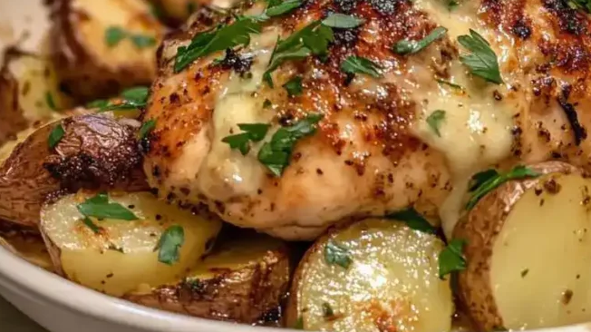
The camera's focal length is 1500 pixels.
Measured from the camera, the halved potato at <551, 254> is 367 mm away.
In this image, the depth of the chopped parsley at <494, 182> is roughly 373 mm.
